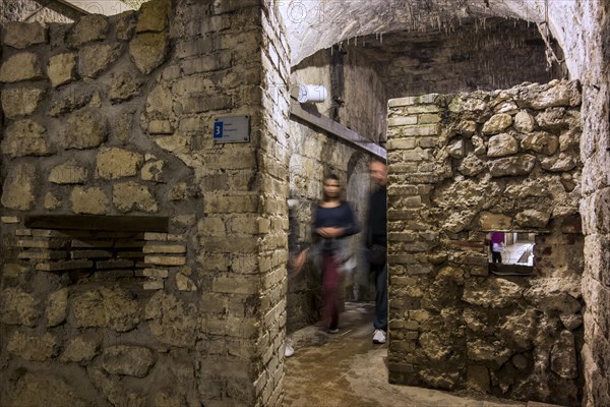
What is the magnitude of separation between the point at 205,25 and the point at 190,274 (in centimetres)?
128

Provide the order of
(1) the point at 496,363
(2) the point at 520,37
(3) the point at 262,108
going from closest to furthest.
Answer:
(3) the point at 262,108, (1) the point at 496,363, (2) the point at 520,37

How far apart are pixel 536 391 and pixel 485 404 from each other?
15.2 inches

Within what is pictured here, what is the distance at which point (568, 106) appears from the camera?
2.92 metres

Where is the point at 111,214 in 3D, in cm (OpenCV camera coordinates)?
(-107, 6, 228)

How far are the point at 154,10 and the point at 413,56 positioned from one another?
16.6 ft

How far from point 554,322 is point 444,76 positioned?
480 cm

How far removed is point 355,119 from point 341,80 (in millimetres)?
767

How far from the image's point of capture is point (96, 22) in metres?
2.33

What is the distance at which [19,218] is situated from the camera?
2.41 m

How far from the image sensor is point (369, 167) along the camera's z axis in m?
7.00

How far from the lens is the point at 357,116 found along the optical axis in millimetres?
6297

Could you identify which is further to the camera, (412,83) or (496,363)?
(412,83)

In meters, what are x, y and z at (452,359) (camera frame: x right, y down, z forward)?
(1.15, 1.21, 3.21)

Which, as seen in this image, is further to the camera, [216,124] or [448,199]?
[448,199]

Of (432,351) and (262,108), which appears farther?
(432,351)

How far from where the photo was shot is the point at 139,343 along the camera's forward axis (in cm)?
220

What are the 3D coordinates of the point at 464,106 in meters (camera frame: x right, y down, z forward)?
(1.24, -0.76, 3.23)

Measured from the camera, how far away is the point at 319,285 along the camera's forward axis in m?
5.03

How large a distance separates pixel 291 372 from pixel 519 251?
5.02 metres

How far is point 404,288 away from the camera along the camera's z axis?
3.33 meters

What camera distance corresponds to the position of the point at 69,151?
236 cm

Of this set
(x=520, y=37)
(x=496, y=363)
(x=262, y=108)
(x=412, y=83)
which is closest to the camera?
(x=262, y=108)
